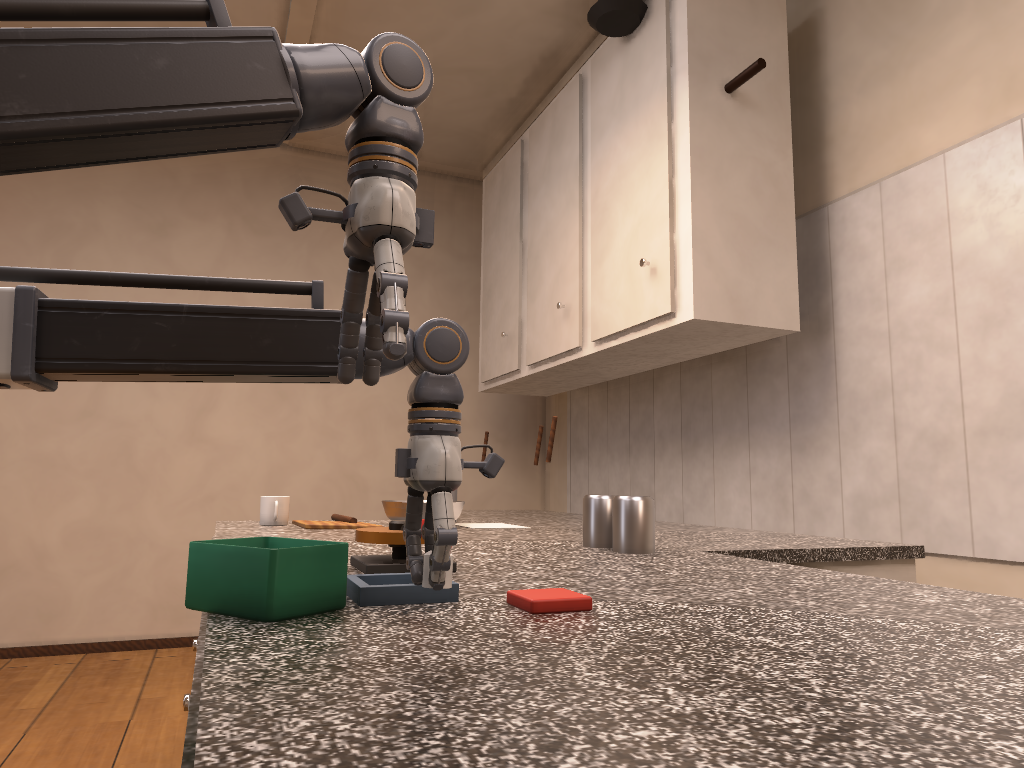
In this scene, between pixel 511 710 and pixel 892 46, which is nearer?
pixel 511 710

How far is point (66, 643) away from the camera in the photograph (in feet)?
14.489

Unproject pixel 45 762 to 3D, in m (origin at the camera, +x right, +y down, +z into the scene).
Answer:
(-1.779, 1.444, 2.724)

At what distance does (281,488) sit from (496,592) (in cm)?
430.1

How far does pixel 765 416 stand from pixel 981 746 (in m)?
3.156

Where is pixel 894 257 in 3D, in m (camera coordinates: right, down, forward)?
(1.517, -0.502, 2.833)

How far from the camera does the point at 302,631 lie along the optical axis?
2.435ft

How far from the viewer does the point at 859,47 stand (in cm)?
308.4

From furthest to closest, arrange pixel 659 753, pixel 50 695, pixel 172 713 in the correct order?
pixel 50 695 > pixel 172 713 > pixel 659 753

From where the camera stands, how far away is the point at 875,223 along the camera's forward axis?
292.8 cm

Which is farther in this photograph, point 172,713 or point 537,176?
point 537,176

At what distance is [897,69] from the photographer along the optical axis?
9.500 ft

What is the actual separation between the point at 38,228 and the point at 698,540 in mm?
4598

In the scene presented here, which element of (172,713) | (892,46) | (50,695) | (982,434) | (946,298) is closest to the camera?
(982,434)

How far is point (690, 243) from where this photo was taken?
9.229 ft

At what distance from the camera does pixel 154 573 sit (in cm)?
464.3

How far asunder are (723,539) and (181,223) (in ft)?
14.029

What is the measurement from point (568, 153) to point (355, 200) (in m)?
3.481

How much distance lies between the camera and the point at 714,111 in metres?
2.931

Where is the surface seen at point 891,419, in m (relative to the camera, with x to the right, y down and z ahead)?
(1.486, 0.139, 2.797)

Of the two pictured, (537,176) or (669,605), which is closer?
(669,605)

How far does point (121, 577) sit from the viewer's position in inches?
179.94

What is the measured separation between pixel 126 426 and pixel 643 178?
3671 mm
